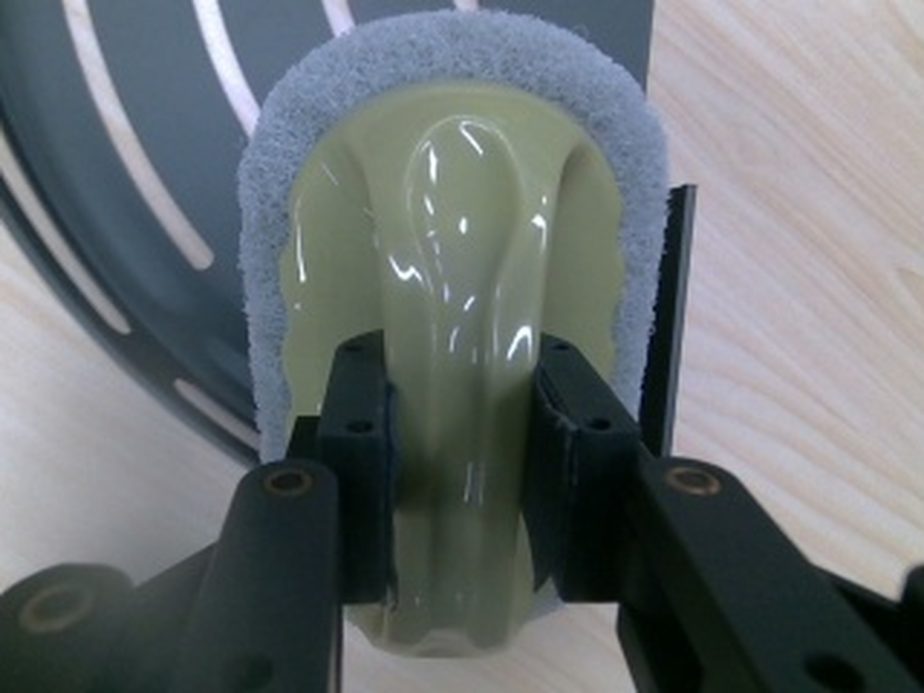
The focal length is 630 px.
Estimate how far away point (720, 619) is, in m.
0.052
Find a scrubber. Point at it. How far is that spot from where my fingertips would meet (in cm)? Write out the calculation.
Where the fingertips would meet: at (444, 382), depth: about 11.2 cm
Scrubber: at (451, 171), depth: about 8.7 cm
Ahead = object depth - fingertip depth = 8.7 - 11.2 = -2.5 cm
Right of the fingertips: about -0.1 cm
Down from the fingertips: about -3.1 cm
Straight-line distance = sqrt(ahead^2 + right^2 + down^2) = sqrt((-2.5)^2 + (-0.1)^2 + (-3.1)^2) = 4.0 cm
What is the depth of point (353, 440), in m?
0.075
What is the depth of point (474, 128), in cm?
8.8
